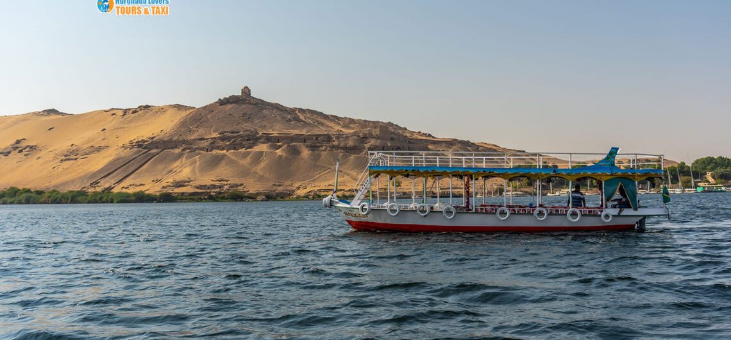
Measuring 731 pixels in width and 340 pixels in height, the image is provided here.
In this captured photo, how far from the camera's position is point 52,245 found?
3167 centimetres

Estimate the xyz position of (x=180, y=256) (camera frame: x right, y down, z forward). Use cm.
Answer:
(-853, 398, 2508)

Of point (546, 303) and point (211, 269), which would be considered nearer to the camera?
point (546, 303)

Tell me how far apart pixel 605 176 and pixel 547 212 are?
3.85 m

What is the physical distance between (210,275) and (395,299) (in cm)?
783

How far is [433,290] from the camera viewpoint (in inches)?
612

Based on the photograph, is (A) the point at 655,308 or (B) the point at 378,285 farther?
(B) the point at 378,285

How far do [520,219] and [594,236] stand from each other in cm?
382

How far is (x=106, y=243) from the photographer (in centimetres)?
3247

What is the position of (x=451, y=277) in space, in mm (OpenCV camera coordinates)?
(2786, 3469, 17562)

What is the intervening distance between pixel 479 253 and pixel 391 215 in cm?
833

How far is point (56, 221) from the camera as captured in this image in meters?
59.1

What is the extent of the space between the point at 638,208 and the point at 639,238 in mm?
3060

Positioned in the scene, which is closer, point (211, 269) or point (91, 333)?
point (91, 333)

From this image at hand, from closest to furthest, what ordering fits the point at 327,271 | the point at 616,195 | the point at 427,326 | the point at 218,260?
the point at 427,326
the point at 327,271
the point at 218,260
the point at 616,195

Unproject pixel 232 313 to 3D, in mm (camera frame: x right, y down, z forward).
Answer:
(-3304, 3559, 13500)

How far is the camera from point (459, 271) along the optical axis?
18.7m

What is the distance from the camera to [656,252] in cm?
2272

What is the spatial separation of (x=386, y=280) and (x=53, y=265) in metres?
15.1

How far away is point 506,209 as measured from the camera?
29266mm

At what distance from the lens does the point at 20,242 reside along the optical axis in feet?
113

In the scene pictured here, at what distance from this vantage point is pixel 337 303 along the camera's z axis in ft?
46.9

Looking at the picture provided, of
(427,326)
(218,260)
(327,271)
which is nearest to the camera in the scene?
(427,326)
